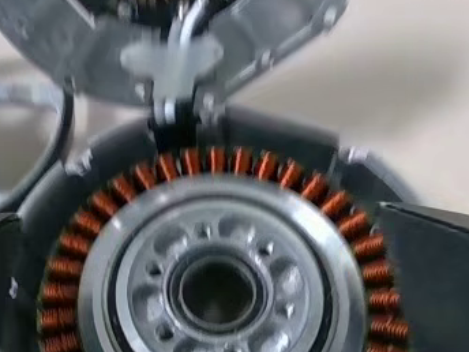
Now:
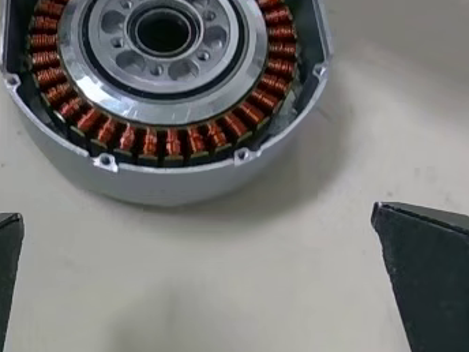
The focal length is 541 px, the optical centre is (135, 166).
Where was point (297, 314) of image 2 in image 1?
out of view
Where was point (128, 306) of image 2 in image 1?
out of view
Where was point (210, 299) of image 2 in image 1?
out of view
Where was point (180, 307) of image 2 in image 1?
out of view
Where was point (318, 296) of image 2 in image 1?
out of view
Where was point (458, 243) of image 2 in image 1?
on the gripper
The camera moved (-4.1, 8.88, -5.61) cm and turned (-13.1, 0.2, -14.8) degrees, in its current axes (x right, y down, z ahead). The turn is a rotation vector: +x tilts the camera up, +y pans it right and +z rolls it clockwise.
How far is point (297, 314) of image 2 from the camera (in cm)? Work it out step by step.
Same point in image 1: out of view, so can't triangulate
Estimated depth ≈ 14.6 cm
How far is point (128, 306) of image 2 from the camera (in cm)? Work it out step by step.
Same point in image 1: out of view, so can't triangulate
Estimated depth ≈ 14.8 cm
